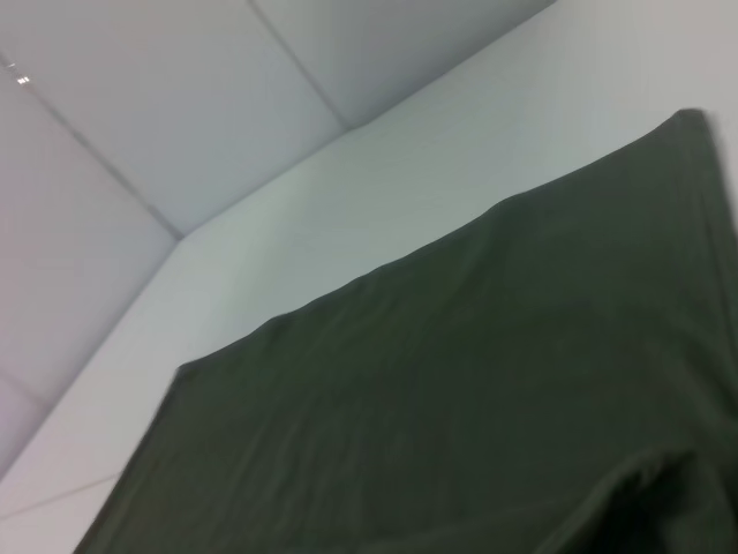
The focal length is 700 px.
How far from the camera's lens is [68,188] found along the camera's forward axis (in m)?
1.106

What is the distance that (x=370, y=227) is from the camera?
0.684m

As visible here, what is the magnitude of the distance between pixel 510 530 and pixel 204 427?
35.2cm

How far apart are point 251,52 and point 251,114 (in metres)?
0.098

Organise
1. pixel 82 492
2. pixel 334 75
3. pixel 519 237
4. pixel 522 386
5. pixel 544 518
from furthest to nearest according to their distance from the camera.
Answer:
pixel 334 75
pixel 82 492
pixel 519 237
pixel 522 386
pixel 544 518

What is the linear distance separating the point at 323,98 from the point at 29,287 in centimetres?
49.7

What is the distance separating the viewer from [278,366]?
58.0 centimetres

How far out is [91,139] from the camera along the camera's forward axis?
1.153 metres

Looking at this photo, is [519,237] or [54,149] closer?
[519,237]

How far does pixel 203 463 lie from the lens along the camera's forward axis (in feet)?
1.760

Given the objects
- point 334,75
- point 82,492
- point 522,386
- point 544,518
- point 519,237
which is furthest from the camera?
point 334,75

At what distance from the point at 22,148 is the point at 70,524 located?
664 millimetres

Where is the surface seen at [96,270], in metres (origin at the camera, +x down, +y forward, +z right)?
(-0.012, 1.096, -0.435)

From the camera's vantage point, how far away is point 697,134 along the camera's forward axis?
0.434 metres

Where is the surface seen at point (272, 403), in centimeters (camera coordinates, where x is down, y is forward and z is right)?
(9.6, 53.7, -7.9)

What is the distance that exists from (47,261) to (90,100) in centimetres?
26.5

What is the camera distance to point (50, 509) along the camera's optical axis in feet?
2.228

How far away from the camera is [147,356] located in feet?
2.800

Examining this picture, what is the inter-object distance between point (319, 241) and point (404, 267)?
208 millimetres

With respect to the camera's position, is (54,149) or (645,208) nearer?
(645,208)

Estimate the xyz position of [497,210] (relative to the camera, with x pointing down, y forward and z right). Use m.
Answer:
(-0.051, 0.531, 0.093)

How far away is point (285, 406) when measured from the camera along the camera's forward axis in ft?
1.697

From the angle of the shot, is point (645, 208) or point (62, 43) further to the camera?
point (62, 43)
